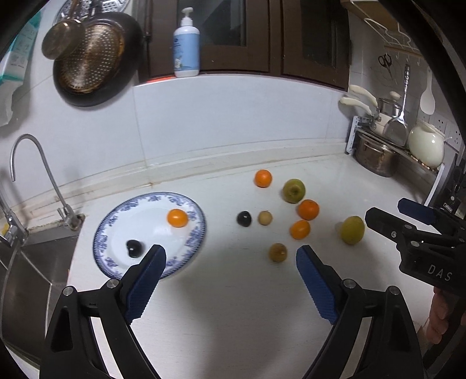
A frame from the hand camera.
Which one is less deep in the scene, the blue-patterned plate or the green apple?

the blue-patterned plate

Which one is less deep in the scene, the orange fruit @ (177, 218) or the brownish fruit @ (277, 252)?

the brownish fruit

the orange fruit @ (177, 218), width
A rough figure will do.

4 centimeters

If I'm looking through this camera, how far away is the dark fruit @ (134, 248)? A rough figure will do.

24 centimeters

